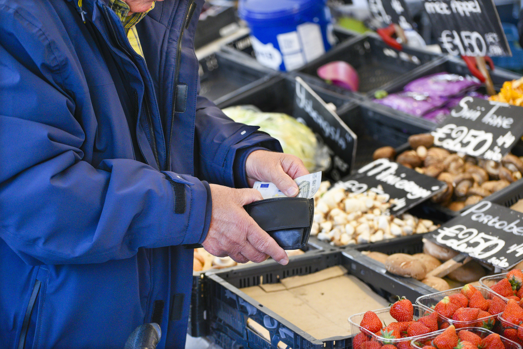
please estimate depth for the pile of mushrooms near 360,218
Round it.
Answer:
2.1 m
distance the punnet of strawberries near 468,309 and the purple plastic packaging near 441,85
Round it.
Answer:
1.2 m
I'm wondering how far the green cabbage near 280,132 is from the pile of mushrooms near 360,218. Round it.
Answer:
0.5 m
